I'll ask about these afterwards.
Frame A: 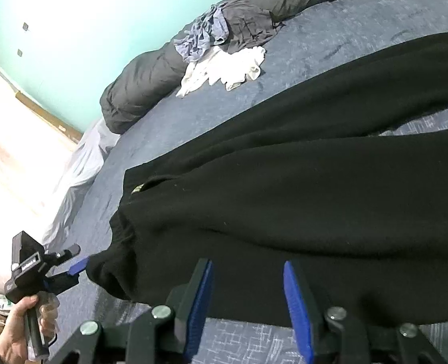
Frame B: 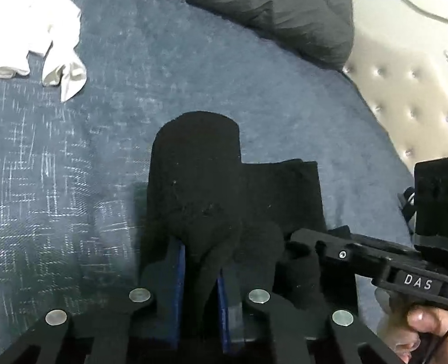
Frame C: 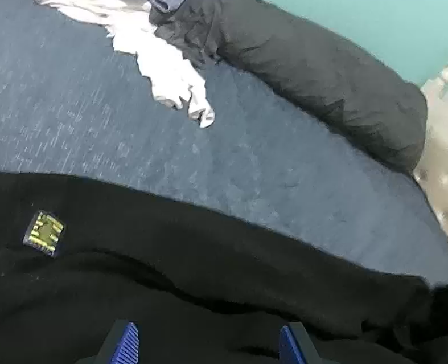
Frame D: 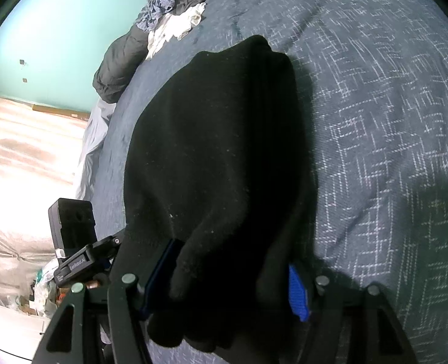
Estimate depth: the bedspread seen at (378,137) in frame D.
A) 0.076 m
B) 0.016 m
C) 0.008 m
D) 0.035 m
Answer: A
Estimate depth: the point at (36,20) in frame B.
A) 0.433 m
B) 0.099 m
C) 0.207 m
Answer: C
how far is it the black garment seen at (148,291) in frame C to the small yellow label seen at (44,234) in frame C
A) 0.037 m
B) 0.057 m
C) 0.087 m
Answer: C
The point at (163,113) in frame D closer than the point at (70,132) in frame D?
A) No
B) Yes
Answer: B
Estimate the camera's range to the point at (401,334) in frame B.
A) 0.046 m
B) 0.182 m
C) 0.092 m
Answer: B
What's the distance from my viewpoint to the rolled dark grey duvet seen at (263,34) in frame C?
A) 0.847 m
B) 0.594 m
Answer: A
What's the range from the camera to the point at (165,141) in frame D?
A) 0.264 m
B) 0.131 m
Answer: B
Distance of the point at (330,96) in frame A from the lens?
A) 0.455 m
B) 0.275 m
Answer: B
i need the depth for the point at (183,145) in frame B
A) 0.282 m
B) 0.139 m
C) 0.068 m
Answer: B
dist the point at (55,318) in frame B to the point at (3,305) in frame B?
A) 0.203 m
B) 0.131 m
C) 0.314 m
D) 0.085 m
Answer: D
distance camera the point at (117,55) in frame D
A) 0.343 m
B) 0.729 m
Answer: B
